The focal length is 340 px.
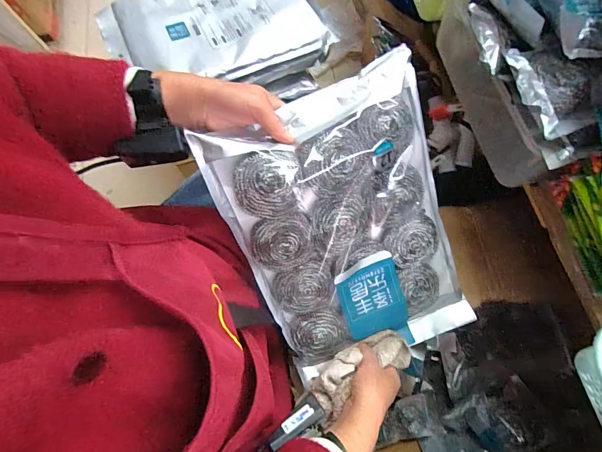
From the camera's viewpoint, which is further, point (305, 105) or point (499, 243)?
point (499, 243)

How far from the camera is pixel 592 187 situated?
0.336 meters

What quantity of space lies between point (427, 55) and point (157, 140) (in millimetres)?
562

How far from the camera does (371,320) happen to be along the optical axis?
485 millimetres

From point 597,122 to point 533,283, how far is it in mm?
285

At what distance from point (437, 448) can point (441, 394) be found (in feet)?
0.338

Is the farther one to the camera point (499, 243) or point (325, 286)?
point (499, 243)

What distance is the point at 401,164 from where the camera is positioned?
42.2 cm

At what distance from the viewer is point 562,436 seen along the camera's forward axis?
595mm

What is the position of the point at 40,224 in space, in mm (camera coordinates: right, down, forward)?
(-122, -1, 173)

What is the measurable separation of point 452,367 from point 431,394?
0.076m

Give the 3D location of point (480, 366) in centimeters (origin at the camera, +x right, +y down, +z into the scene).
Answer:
(39.8, 31.0, 71.1)

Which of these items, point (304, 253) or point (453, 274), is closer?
point (304, 253)

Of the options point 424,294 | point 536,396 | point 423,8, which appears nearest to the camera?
point 424,294

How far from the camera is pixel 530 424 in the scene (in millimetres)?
630

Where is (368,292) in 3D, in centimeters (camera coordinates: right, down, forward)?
(9.8, 9.4, 47.3)

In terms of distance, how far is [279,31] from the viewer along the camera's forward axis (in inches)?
25.79

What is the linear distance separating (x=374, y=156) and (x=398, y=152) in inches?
1.55

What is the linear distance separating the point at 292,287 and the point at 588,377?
0.352m

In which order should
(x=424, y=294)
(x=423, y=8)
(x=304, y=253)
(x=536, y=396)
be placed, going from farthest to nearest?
(x=536, y=396) > (x=423, y=8) > (x=424, y=294) > (x=304, y=253)

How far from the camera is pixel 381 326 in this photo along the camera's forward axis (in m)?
0.491

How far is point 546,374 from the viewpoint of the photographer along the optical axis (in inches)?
25.54

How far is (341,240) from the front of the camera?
43.8 cm
